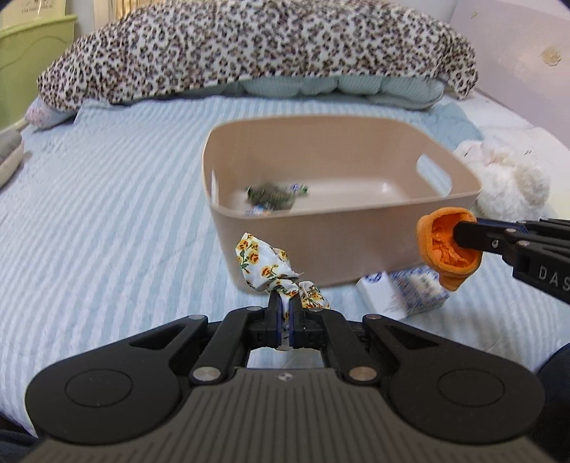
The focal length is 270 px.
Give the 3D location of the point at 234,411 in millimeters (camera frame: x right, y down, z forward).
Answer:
(-11, 38, 47)

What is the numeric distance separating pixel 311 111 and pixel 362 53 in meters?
0.245

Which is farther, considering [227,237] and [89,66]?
[89,66]

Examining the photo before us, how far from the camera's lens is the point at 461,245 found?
156mm

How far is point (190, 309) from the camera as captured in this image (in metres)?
0.244

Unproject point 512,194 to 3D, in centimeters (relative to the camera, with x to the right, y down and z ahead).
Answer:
(36.7, -5.9, 31.2)

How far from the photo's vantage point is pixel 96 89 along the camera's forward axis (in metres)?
0.586

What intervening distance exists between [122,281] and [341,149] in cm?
34.1

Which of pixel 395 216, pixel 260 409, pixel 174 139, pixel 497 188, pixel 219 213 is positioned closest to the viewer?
pixel 260 409

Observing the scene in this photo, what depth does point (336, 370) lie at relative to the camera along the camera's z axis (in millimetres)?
62

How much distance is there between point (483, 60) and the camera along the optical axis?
78.8 centimetres

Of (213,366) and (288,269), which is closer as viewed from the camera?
(213,366)

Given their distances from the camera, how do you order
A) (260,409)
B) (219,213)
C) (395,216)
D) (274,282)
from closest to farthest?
1. (260,409)
2. (274,282)
3. (219,213)
4. (395,216)

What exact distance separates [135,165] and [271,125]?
0.892 feet

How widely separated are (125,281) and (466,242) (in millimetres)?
326

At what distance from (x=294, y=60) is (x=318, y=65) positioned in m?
0.068

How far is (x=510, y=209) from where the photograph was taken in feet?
1.029

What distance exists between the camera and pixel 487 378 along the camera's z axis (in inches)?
1.81

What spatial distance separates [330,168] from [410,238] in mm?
191

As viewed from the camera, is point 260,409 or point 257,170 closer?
point 260,409

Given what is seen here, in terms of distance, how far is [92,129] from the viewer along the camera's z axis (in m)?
0.553

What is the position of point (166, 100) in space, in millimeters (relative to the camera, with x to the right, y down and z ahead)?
(-357, -389, 663)

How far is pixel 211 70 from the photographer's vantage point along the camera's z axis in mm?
630
